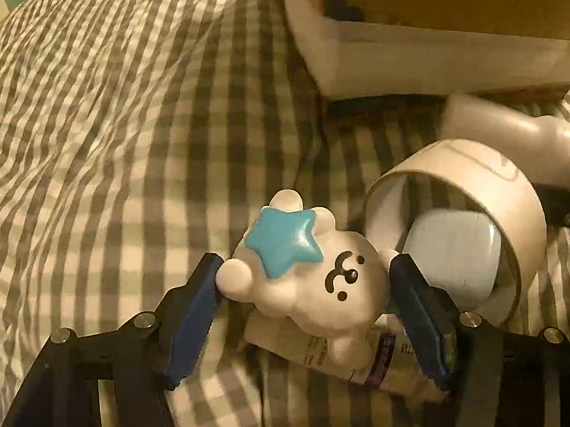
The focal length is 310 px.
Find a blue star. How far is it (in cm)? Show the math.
Position in the image: (283, 241)
Opposite edges: (247, 247), (312, 235)
Size in pixels = sqrt((312 - 247)^2 + (247 - 235)^2) = 66 px
True size: about 2.3 cm
Distance = focal length * true size / size in pixels = 310 * 2.3 / 66 = 10.8 cm
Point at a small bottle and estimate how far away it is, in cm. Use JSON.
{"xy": [394, 370], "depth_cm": 10.8}
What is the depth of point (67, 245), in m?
0.11
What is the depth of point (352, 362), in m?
0.10
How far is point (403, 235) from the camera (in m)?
0.14
